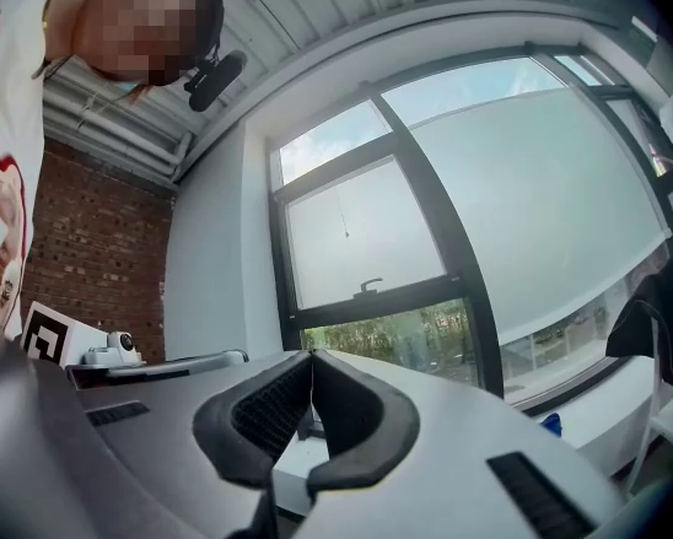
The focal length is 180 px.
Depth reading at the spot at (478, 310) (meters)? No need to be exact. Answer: From where the picture was taken, the spot at (478, 310) is about 0.64 metres away.
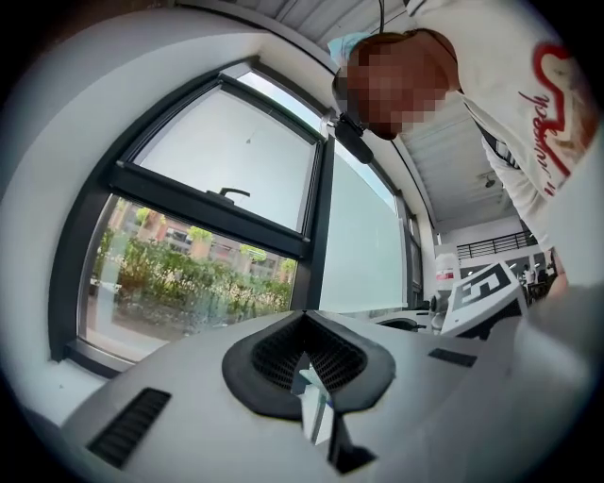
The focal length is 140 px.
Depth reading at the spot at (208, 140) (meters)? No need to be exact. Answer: From where the picture was taken, the spot at (208, 140) is about 0.48 metres away.
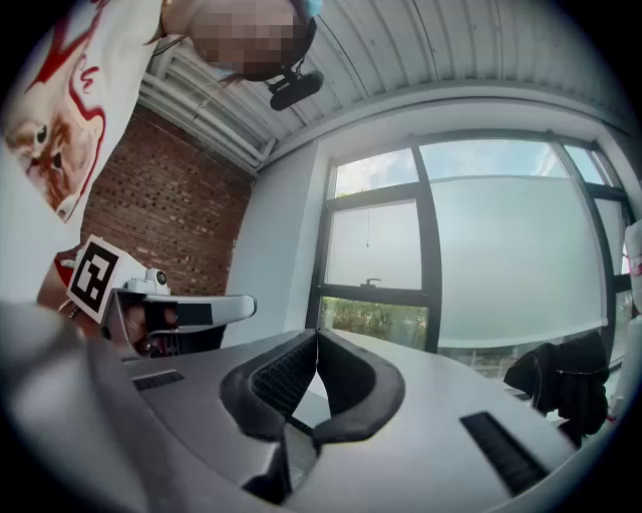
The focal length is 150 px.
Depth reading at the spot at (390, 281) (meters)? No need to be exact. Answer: From where the picture was taken, the spot at (390, 281) is about 1.02 metres away.
